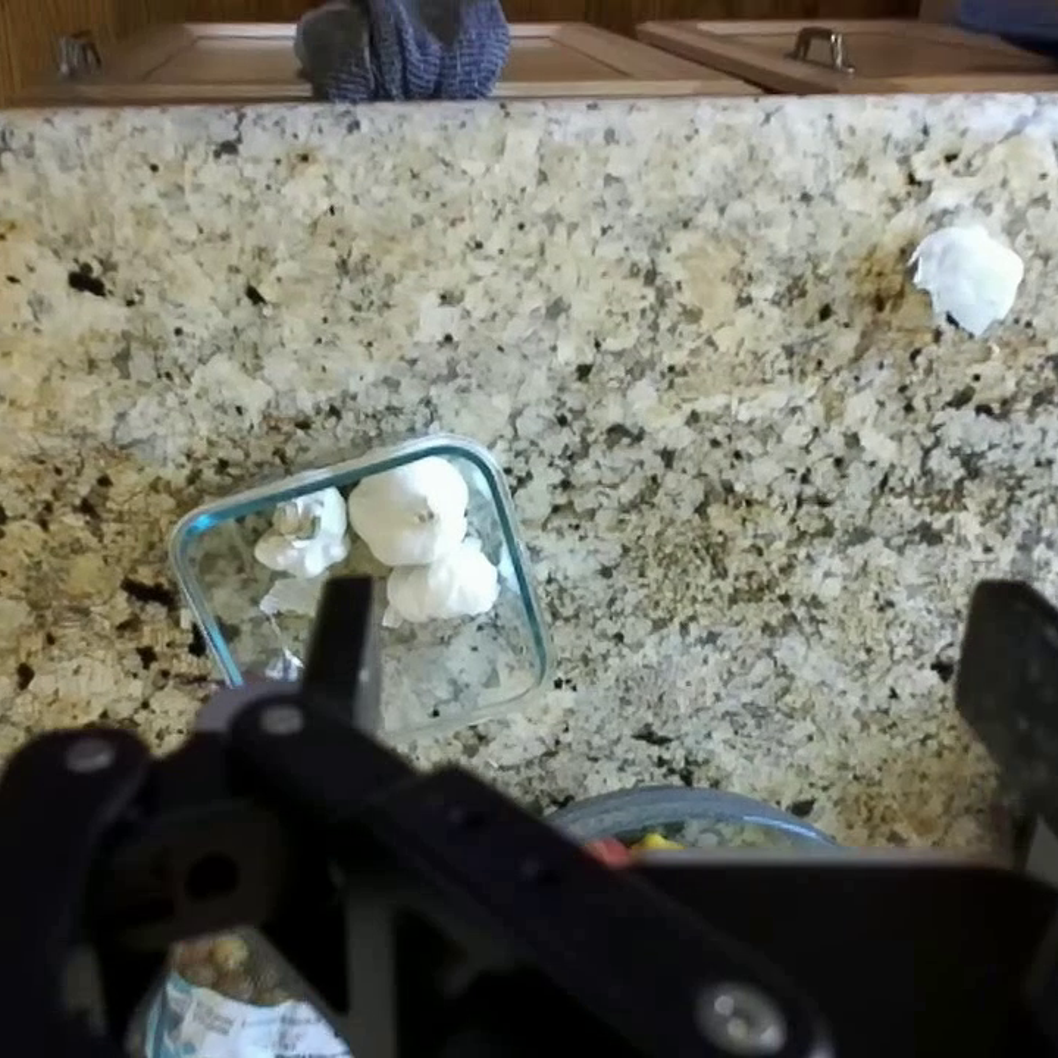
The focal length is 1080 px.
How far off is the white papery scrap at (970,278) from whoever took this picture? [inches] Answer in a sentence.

The white papery scrap at (970,278) lies at roughly 21.4 in from the camera.

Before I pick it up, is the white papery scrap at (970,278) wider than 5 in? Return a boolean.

false

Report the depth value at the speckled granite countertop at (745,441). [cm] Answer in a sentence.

The speckled granite countertop at (745,441) sits 58.5 cm from the camera.

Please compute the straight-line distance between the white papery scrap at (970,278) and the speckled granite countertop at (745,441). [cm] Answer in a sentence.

The white papery scrap at (970,278) and the speckled granite countertop at (745,441) sit about 13.6 cm from each other.

